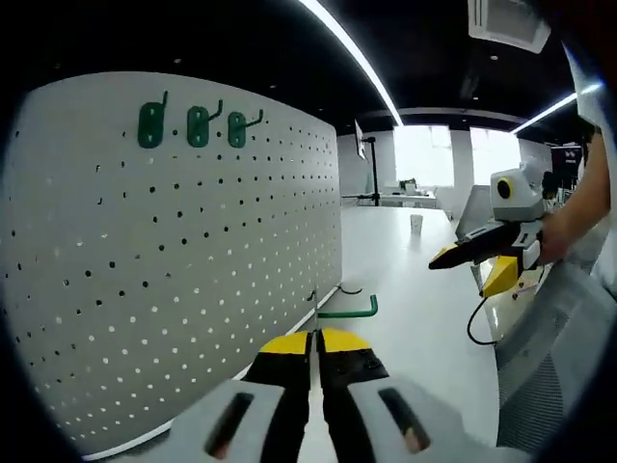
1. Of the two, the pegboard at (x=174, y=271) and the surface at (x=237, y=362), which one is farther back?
It's the surface at (x=237, y=362).
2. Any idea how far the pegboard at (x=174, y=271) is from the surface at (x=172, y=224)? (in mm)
About 44 millimetres.
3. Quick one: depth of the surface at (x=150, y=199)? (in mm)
It's about 132 millimetres away.
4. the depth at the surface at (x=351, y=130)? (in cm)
511.3 centimetres from the camera.
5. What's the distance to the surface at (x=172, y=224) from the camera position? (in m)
Close to 0.153 metres.
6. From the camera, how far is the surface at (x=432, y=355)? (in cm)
The depth is 23.3 centimetres.
